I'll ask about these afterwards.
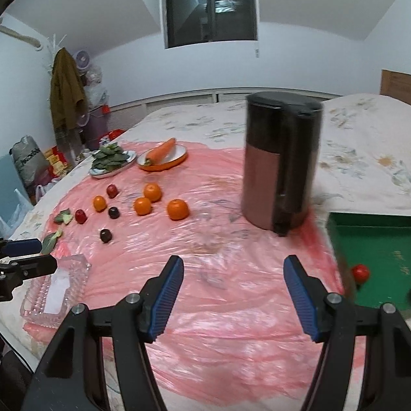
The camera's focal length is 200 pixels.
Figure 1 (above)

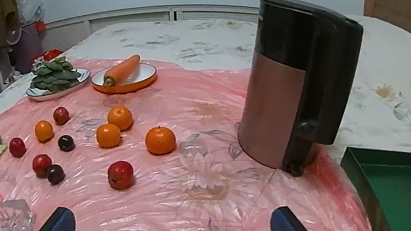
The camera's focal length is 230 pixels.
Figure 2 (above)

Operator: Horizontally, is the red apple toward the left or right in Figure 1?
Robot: right
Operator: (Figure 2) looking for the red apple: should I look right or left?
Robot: left
